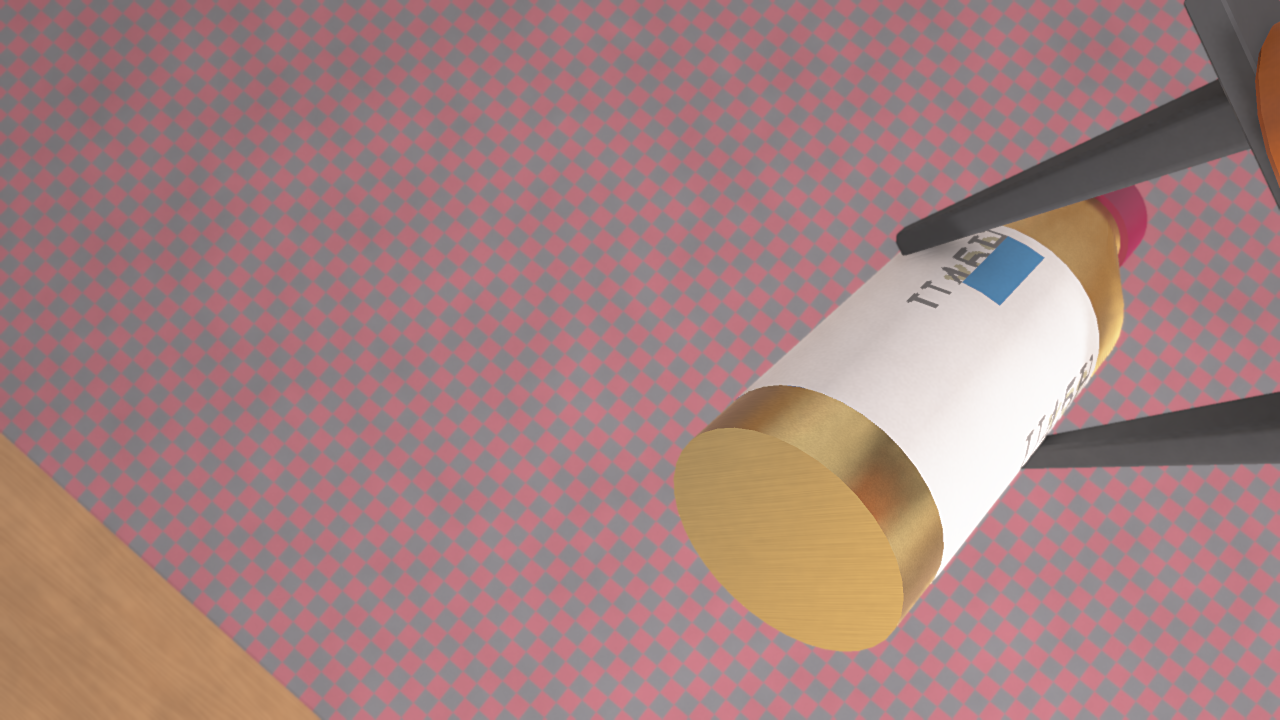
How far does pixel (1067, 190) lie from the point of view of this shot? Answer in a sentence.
Pixel (1067, 190) sits about 21.6 cm away.
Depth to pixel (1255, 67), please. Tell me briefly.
Looks like 18.1 cm.
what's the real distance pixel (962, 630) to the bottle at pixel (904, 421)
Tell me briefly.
Somewhere around 38.7 cm.
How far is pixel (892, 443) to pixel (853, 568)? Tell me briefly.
Looks like 2.4 cm.
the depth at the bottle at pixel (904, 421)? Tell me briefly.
About 20.8 cm from the camera.
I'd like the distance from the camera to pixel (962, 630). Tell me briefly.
About 55.9 cm.
